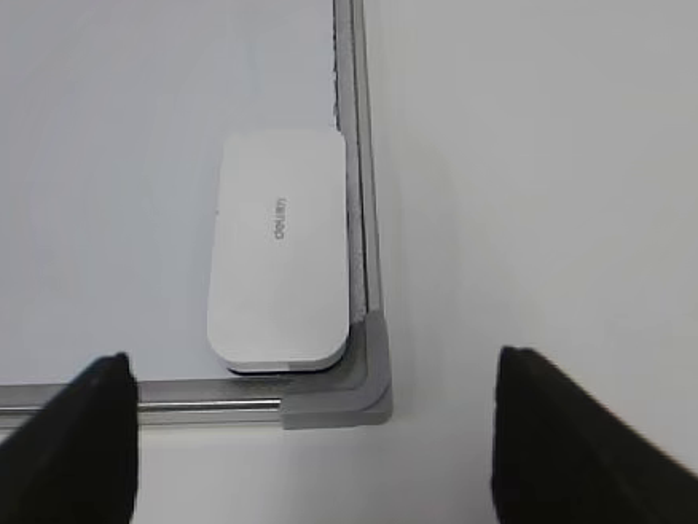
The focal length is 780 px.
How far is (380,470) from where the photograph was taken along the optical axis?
32.5cm

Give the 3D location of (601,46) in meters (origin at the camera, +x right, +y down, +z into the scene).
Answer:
(0.146, -0.124, 0.457)

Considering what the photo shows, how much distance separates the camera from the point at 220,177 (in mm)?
376

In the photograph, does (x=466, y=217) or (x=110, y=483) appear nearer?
(x=110, y=483)

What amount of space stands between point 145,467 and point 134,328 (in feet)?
0.207

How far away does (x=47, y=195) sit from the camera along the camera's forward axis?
1.314 feet

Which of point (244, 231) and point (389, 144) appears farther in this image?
point (389, 144)

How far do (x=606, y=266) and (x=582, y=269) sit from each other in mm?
11

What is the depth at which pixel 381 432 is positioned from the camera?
0.334 metres

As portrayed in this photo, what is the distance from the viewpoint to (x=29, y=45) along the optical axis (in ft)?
1.529

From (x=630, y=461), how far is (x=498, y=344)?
269 millimetres

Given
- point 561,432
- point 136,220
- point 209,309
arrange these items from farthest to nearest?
point 136,220
point 209,309
point 561,432

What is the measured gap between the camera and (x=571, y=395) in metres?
0.104

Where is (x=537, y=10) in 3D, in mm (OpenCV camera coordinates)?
(114, -152, 476)

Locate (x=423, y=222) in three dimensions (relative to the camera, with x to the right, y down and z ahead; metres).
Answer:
(0.037, -0.020, 0.392)

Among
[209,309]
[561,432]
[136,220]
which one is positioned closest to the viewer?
[561,432]

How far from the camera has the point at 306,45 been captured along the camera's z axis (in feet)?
1.495

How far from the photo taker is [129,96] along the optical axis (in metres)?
0.439

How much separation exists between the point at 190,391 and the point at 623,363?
0.188 m

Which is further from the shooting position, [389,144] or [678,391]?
[389,144]

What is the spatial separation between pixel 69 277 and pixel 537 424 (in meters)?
0.312

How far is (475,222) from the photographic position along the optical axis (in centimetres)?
39.2

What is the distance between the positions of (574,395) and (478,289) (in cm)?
26.8
